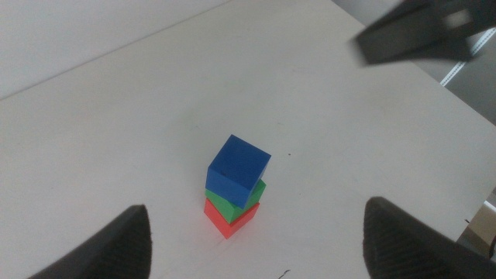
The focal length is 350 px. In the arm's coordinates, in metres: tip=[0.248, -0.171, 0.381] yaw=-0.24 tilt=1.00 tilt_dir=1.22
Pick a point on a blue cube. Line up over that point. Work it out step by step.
Blue cube: pixel (238, 165)
Going straight down, the gripper lands: below the image
Gap right in the image ≈ 0.018 m
Gap up in the image ≈ 0.150 m
Image right, in the arm's axes = (cos(yaw), sin(yaw)) = (cos(-0.24), sin(-0.24)) = (0.971, -0.238)
Image up, in the arm's axes = (-sin(yaw), cos(yaw)) = (0.238, 0.971)
Move = gap right · image right + gap up · image up = 0.018 · (0.971, -0.238) + 0.150 · (0.238, 0.971) = (0.053, 0.141) m
Target = tip + move = (0.248, -0.171) + (0.053, 0.141) = (0.301, -0.030) m
Distance to move = √(0.053² + 0.141²) = 0.151 m
Lined up before the move (within 0.02 m)? 0.151 ≥ 0.02, so no
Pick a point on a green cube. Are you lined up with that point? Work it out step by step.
Green cube: pixel (229, 210)
Going straight down, the gripper lands: below the image
Gap right in the image ≈ 0.016 m
Gap up in the image ≈ 0.125 m
Image right, in the arm's axes = (cos(yaw), sin(yaw)) = (cos(-0.24), sin(-0.24)) = (0.971, -0.238)
Image up, in the arm's axes = (-sin(yaw), cos(yaw)) = (0.238, 0.971)
Move = gap right · image right + gap up · image up = 0.016 · (0.971, -0.238) + 0.125 · (0.238, 0.971) = (0.045, 0.118) m
Target = tip + move = (0.248, -0.171) + (0.045, 0.118) = (0.293, -0.053) m
Distance to move = √(0.045² + 0.118²) = 0.126 m
Lined up (within 0.02 m)? 0.126 ≥ 0.02, so no
